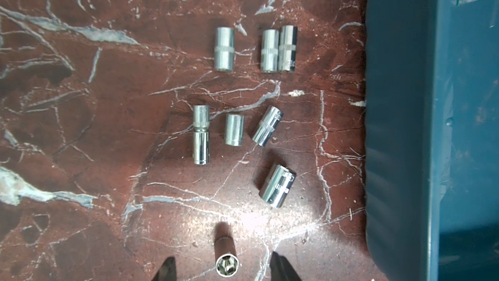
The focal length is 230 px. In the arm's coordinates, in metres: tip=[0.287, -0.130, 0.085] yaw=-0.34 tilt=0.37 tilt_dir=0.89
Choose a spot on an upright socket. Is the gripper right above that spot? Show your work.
Upright socket: pixel (228, 263)
Going straight down, the gripper lands at: (212, 198)
Offset right in the image ≈ 0.009 m
Offset up in the image ≈ -0.036 m
Image right, in the arm's axes = (cos(yaw), sin(yaw)) = (cos(-0.34), sin(-0.34)) = (0.943, -0.333)
Image up, in the arm's axes = (-sin(yaw), cos(yaw)) = (0.333, 0.943)
Move = offset right · image right + offset up · image up = 0.009 · (0.943, -0.333) + (-0.036) · (0.333, 0.943) = (-0.004, -0.037) m
Goal = tip + move = (0.287, -0.130) + (-0.004, -0.037) = (0.283, -0.167) m
Length of the move = √((-0.004)² + (-0.037)²) = 0.037 m
Lined up (within 0.02 m)? 0.037 ≥ 0.02, so no
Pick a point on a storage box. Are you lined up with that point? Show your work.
Storage box: pixel (400, 145)
Going straight down, the gripper lands at: (212, 198)
Offset right in the image ≈ 0.099 m
Offset up in the image ≈ 0.041 m
Image right, in the arm's axes = (cos(yaw), sin(yaw)) = (cos(-0.34), sin(-0.34)) = (0.943, -0.333)
Image up, in the arm's axes = (-sin(yaw), cos(yaw)) = (0.333, 0.943)
Move = offset right · image right + offset up · image up = 0.099 · (0.943, -0.333) + 0.041 · (0.333, 0.943) = (0.107, 0.006) m
Goal = tip + move = (0.287, -0.130) + (0.107, 0.006) = (0.394, -0.124) m
Length of the move = √(0.107² + 0.006²) = 0.107 m
Lined up (within 0.02 m)? 0.107 ≥ 0.02, so no
